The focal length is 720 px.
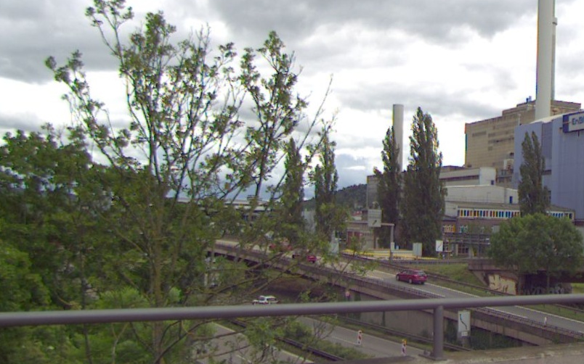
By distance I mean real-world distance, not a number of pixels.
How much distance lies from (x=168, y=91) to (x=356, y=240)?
14.8 feet

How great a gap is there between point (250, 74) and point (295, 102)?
33.4 inches

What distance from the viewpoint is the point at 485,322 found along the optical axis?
5345cm

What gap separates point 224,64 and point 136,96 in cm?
176

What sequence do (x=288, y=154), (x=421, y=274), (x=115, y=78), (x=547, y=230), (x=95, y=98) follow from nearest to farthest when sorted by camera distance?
(x=95, y=98)
(x=115, y=78)
(x=288, y=154)
(x=547, y=230)
(x=421, y=274)

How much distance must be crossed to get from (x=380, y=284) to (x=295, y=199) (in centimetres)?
5773

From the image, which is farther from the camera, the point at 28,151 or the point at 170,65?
the point at 28,151

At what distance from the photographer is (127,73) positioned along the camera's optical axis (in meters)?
10.5

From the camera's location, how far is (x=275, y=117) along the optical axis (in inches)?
435

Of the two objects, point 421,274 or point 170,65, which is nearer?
point 170,65

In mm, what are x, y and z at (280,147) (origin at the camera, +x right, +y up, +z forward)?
(-137, 500, 11251)

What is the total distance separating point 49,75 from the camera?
11300 mm

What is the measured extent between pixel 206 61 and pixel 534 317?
45438 millimetres

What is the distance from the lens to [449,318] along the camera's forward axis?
5843 centimetres

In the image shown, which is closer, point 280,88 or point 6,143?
point 280,88

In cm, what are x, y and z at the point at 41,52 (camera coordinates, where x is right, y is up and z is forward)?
(-339, 170, 1098)

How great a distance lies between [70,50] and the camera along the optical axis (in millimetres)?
10941

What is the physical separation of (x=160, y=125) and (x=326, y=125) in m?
2.68

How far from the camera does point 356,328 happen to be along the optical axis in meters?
60.2

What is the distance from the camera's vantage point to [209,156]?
13686 millimetres

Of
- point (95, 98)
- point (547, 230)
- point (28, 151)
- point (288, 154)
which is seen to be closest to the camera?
point (95, 98)

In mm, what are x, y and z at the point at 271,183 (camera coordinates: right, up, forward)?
(-322, -33, 13254)

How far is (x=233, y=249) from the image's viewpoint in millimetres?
11367
